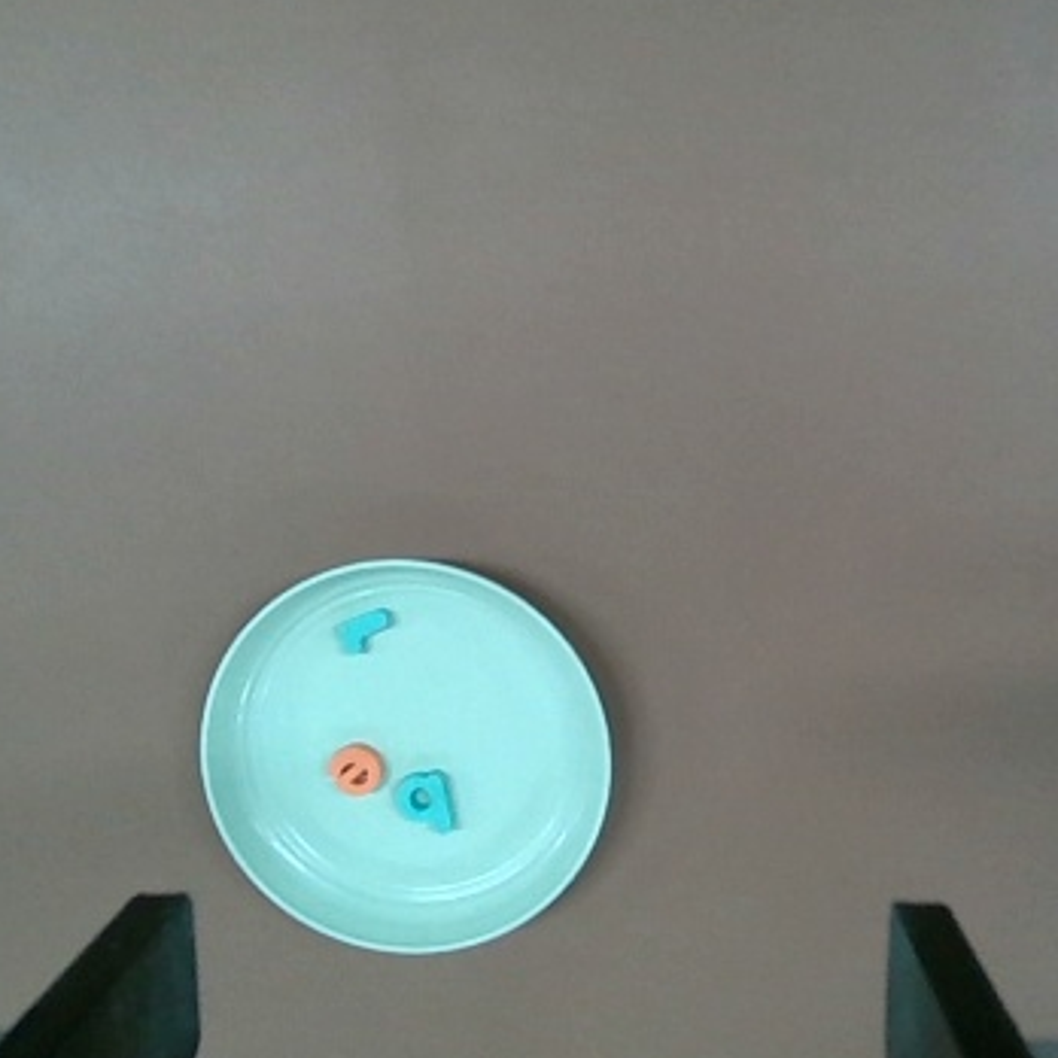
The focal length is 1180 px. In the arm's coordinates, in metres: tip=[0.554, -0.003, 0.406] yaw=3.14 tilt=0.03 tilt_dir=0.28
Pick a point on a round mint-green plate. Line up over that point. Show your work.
Round mint-green plate: at (472, 691)
Going straight down, the gripper lands at: (627, 518)
Error right in the picture ~ -0.078 m
Error up in the picture ~ -0.084 m
Picture right, in the arm's axes = (cos(yaw), sin(yaw)) = (cos(3.14), sin(3.14)) = (-1.000, 0.002)
Picture up, in the arm's axes = (-sin(yaw), cos(yaw)) = (-0.002, -1.000)
Move = error right * picture right + error up * picture up = -0.078 * (-1.000, 0.002) + (-0.084) * (-0.002, -1.000) = (0.078, 0.084) m
Goal = tip + move = (0.554, -0.003) + (0.078, 0.084) = (0.632, 0.081) m
Distance to move = sqrt(0.078**2 + 0.084**2) = 0.115 m
Lined up already (within 0.02 m)? 0.115 >= 0.02, so no
